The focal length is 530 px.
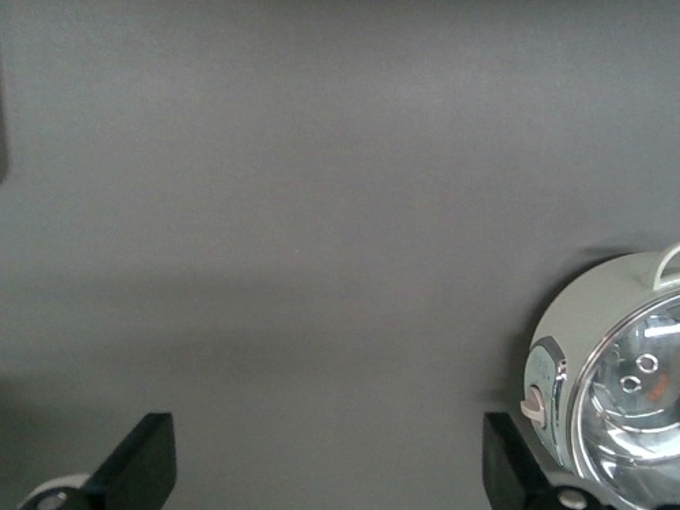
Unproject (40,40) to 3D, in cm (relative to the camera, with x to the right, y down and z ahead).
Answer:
(-30.5, -21.9, 53.4)

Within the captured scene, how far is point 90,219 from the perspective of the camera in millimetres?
572

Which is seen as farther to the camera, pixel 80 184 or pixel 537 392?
pixel 80 184

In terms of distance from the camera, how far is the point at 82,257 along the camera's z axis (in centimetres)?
58.1

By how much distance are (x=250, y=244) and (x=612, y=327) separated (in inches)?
14.08

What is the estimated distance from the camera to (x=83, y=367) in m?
0.610

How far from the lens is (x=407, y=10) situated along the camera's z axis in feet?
1.672

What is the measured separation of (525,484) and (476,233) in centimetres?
45.9

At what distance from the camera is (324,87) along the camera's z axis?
529mm

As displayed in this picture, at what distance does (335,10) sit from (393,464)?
1.646 ft

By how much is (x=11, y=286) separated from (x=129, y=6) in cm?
33.2

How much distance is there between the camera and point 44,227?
0.576 metres

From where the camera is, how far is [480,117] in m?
0.527

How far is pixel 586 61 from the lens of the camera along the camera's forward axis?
1.675 feet

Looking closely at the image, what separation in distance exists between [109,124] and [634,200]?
55.3cm

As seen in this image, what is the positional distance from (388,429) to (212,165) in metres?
0.354

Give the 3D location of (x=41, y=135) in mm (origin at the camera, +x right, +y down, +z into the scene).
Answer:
(-314, -126, 555)

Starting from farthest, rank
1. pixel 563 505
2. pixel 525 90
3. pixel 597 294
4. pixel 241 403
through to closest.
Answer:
pixel 241 403
pixel 525 90
pixel 597 294
pixel 563 505

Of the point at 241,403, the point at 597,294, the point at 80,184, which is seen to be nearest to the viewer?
the point at 597,294

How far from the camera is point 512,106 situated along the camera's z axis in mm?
524

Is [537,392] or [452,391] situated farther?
[452,391]

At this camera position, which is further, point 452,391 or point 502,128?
point 452,391

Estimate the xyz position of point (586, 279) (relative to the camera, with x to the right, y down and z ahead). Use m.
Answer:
(0.249, 0.025, 0.524)
